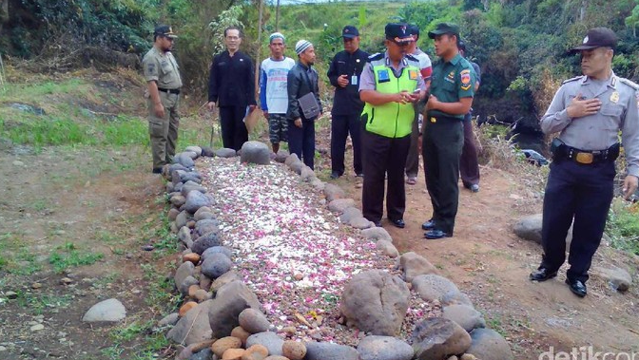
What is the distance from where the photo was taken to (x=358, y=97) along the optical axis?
6.69 metres

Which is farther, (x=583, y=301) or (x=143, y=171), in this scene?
(x=143, y=171)

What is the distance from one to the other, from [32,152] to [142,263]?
398 centimetres

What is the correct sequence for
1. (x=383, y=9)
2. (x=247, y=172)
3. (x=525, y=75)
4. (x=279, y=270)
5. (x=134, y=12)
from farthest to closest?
(x=383, y=9), (x=525, y=75), (x=134, y=12), (x=247, y=172), (x=279, y=270)

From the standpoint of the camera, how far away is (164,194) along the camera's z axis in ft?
20.6

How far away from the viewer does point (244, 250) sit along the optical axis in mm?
4192

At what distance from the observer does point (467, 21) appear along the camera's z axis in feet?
83.1

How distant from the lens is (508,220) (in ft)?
19.2

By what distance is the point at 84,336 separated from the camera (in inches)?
144

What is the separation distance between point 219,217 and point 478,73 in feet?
11.0

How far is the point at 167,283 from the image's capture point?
172 inches

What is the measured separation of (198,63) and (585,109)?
445 inches

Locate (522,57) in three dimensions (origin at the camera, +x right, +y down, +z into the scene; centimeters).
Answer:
(804, -486, 2352)

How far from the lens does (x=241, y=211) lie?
196 inches

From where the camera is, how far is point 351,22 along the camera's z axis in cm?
2270

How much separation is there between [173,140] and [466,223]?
3572 millimetres

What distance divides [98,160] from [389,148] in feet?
14.5

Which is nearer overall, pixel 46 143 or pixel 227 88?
pixel 227 88

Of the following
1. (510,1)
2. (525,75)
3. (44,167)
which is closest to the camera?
(44,167)

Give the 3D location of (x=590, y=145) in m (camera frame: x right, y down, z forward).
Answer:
(1.82, -0.23, 3.99)

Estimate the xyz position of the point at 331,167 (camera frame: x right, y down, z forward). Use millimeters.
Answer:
(153, -159, 7649)

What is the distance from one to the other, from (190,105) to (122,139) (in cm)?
433

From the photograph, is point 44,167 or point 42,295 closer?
point 42,295
